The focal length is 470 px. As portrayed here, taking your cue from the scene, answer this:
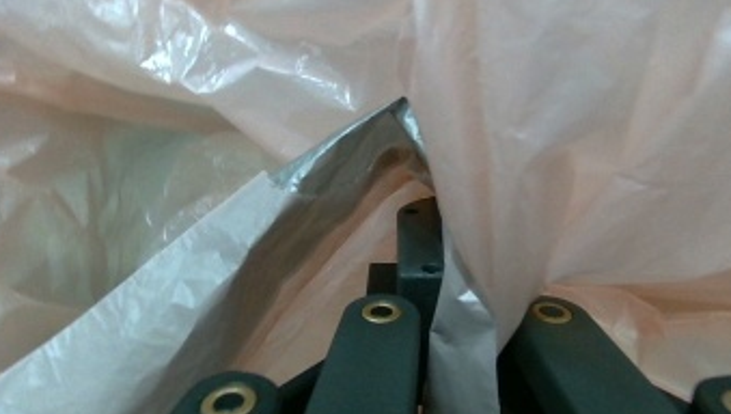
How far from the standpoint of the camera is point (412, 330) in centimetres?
6.9

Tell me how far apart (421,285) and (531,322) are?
1.9cm

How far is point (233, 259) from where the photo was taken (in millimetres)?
108

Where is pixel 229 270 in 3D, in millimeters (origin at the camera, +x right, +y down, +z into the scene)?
(-30, 14, 107)

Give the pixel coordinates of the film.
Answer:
(453, 356)

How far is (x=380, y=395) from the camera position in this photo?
0.06 meters

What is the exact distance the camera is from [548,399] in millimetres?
61

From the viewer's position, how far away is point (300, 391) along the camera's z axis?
0.07 m

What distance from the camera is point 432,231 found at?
92mm

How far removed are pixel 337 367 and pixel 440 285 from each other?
1.02 inches

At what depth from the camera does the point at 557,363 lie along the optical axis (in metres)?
0.06

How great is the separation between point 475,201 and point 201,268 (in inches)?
2.52

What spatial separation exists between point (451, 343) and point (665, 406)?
0.03 metres

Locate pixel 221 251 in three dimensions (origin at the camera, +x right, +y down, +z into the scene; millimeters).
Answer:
(-33, 10, 109)

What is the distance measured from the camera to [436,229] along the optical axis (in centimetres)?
9.3
